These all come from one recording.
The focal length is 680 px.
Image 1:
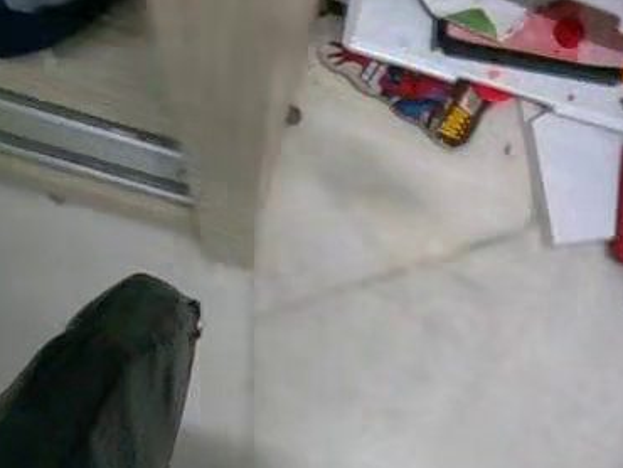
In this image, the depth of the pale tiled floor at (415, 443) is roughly 686 millimeters.
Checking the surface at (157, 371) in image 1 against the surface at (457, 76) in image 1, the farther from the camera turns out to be the surface at (457, 76) in image 1.
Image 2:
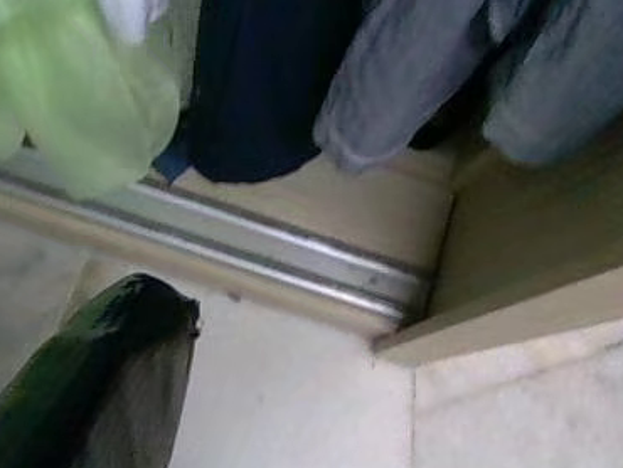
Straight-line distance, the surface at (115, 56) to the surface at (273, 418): 424 millimeters.
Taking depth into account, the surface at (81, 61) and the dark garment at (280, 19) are 99 millimeters apart.
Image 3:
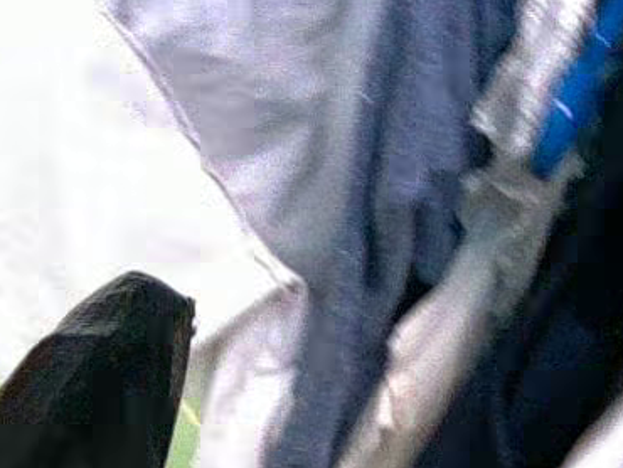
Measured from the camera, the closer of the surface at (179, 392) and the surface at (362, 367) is the surface at (179, 392).
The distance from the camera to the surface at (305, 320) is 288 millimeters.
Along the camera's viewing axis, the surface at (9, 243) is 260 millimeters out.
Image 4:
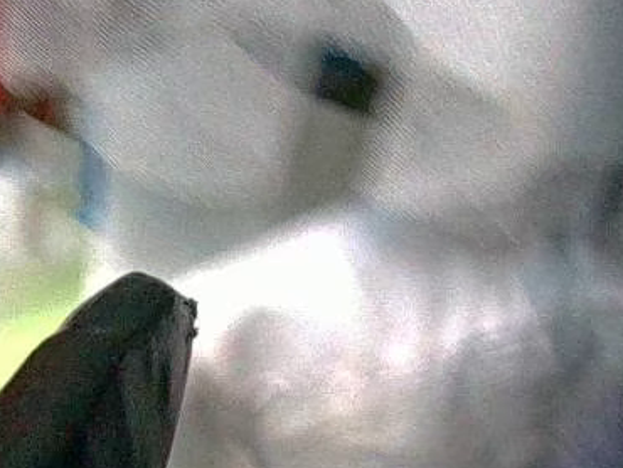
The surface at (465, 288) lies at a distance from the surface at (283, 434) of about 46 millimeters.
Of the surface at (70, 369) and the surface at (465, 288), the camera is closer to the surface at (70, 369).
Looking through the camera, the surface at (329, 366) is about 129 millimeters away.
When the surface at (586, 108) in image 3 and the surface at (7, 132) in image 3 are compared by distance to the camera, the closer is the surface at (586, 108) in image 3.
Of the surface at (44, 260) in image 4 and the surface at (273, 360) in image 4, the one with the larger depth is the surface at (44, 260) in image 4.
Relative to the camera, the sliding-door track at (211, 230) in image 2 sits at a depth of 612 millimeters.
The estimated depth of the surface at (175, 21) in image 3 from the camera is 279 millimeters.
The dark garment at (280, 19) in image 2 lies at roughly 330 millimeters from the camera.
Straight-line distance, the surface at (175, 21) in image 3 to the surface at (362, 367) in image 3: 159 millimeters.
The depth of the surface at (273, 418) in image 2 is 667 millimeters.
